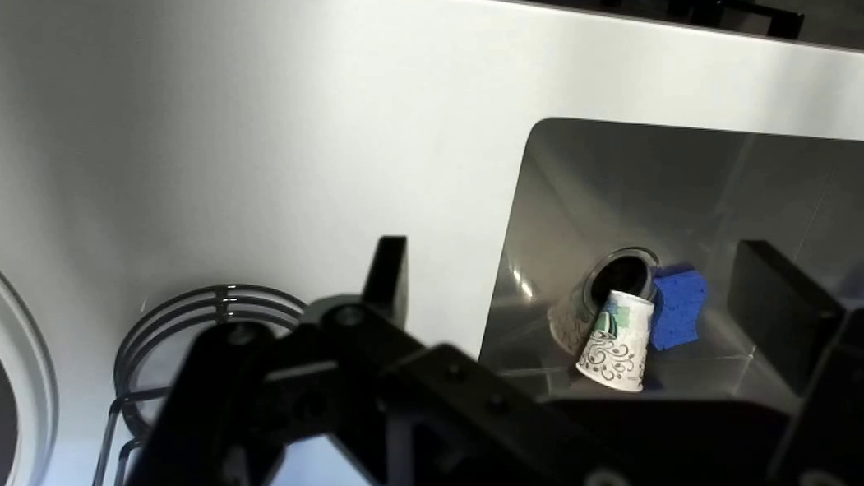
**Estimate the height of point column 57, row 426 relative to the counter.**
Its height is 0.000 m.

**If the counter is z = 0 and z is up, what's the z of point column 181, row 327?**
Its height is 0.015 m.

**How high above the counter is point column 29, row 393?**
Its height is 0.021 m.

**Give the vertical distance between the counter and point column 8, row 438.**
Its height is 0.017 m.

